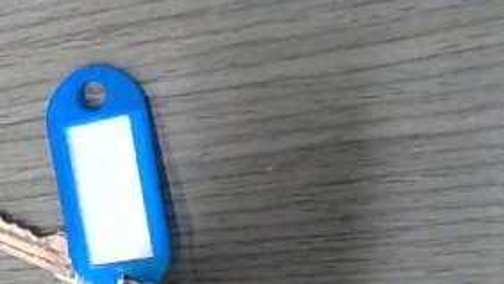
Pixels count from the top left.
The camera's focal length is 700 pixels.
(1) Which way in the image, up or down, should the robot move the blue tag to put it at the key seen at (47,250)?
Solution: Down.
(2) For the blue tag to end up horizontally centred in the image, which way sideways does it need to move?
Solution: Right.
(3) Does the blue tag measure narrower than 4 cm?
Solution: Yes.
